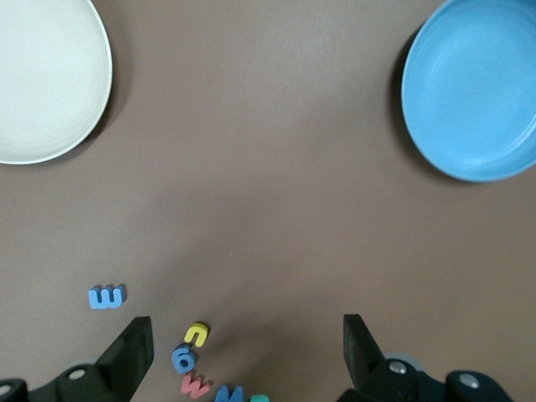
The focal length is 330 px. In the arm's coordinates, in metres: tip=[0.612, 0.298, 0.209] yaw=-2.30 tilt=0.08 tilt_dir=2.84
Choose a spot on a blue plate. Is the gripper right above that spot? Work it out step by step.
Blue plate: pixel (470, 77)
Going straight down, the gripper lands at: (252, 220)
Error right in the image ~ 0.240 m
Error up in the image ~ 0.156 m
Image right, in the arm's axes = (cos(yaw), sin(yaw)) = (cos(-2.30), sin(-2.30)) = (-0.666, -0.746)
Image up, in the arm's axes = (-sin(yaw), cos(yaw)) = (0.746, -0.666)
Move = error right * image right + error up * image up = 0.240 * (-0.666, -0.746) + 0.156 * (0.746, -0.666) = (-0.043, -0.283) m
New position = tip + move = (0.612, 0.298) + (-0.043, -0.283) = (0.569, 0.015) m
Length of the move = sqrt((-0.043)**2 + (-0.283)**2) = 0.286 m
Lined up (within 0.02 m)? 0.286 >= 0.02, so no
